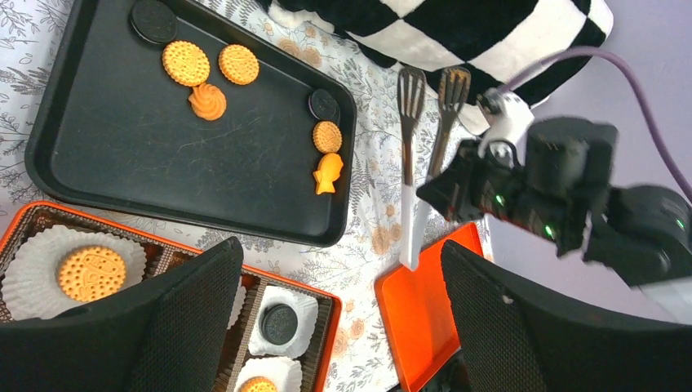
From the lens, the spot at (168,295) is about 3.4 inches away.
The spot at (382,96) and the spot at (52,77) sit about 17.8 inches from each other.
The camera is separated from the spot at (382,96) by 24.1 inches.
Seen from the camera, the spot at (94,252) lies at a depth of 11.9 inches.
